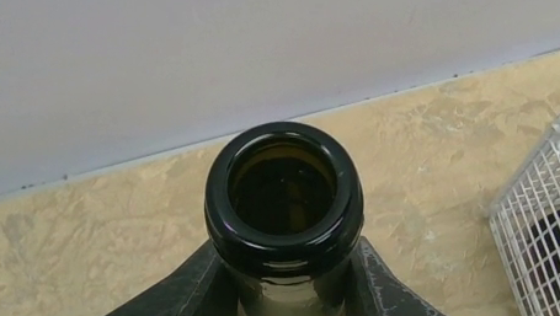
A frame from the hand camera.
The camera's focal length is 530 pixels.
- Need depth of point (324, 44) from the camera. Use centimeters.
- about 38.2 cm
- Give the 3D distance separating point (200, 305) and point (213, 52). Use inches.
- about 11.2 in
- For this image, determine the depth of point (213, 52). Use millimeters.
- about 359 mm
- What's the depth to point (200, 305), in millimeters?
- about 92 mm
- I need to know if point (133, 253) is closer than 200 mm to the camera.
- no
